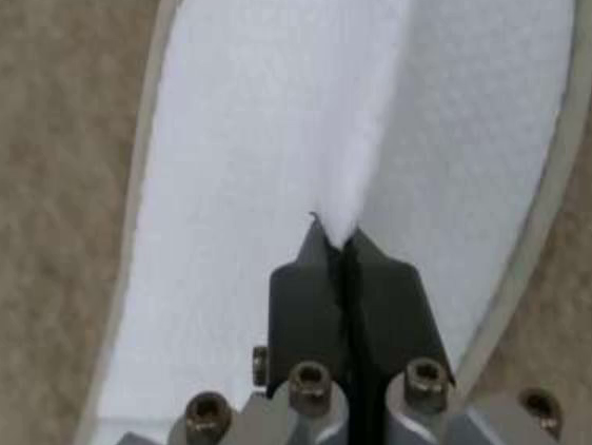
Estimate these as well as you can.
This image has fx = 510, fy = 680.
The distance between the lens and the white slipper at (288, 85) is 15.6 centimetres.
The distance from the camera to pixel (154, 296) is 17.2 centimetres.
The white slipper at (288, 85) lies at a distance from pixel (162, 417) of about 9.4 centimetres.
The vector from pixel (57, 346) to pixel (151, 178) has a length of 5.7 centimetres.
